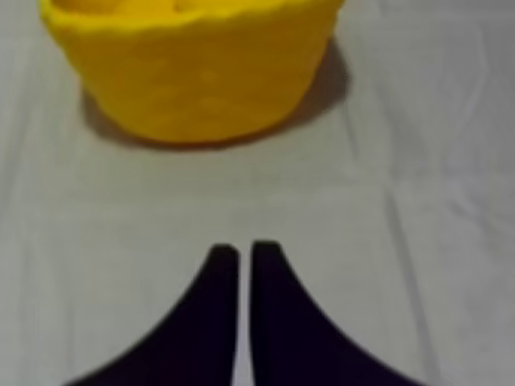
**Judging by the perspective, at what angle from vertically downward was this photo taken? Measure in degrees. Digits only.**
38

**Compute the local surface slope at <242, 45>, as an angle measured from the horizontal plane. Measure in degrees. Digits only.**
82

